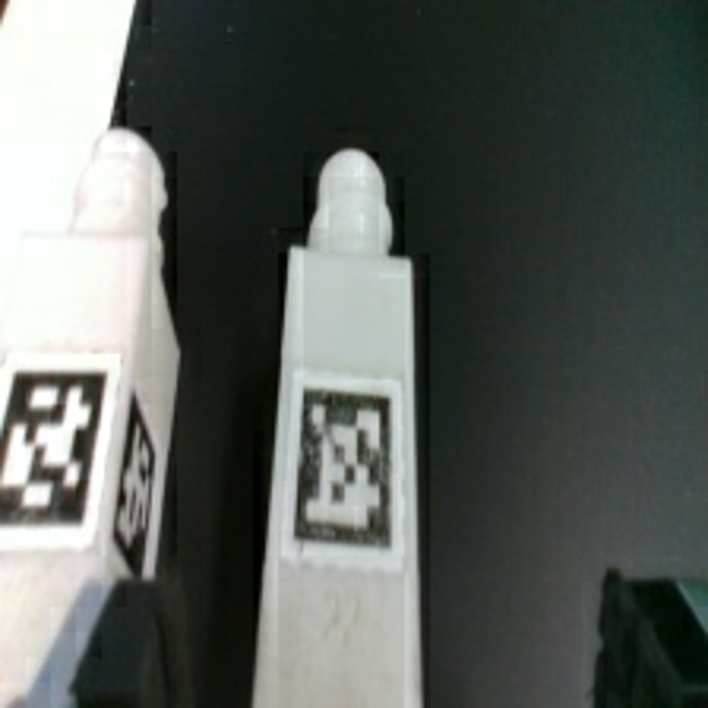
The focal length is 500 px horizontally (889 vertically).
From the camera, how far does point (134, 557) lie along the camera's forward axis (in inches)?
4.41

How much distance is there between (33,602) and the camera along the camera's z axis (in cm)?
9.1

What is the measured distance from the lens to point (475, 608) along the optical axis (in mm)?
128

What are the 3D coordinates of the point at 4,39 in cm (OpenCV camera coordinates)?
(-12.8, -6.3, 17.9)

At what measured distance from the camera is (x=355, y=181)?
0.14m

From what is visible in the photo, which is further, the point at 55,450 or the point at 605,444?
the point at 605,444

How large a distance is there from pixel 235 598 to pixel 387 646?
48mm

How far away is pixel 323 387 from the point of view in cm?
11.0

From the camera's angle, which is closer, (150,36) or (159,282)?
(159,282)

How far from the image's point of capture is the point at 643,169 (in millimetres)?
182

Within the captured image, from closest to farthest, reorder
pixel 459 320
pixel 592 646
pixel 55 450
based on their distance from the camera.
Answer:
pixel 55 450, pixel 592 646, pixel 459 320

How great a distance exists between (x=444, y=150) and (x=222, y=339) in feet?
0.28

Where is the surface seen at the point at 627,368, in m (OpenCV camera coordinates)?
(0.082, 0.003, 0.154)

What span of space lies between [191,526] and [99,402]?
0.107 feet

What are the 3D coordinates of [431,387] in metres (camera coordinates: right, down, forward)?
(0.021, 0.006, 0.147)

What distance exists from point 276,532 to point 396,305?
0.137 ft

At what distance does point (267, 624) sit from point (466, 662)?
0.06 m

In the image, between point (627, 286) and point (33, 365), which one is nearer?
point (33, 365)

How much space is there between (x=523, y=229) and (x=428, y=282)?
0.04 m

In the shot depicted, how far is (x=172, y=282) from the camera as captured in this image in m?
0.15

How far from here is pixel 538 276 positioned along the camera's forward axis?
163 millimetres

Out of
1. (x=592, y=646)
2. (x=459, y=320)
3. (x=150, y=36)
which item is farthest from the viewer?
(x=150, y=36)

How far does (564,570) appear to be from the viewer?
132 millimetres
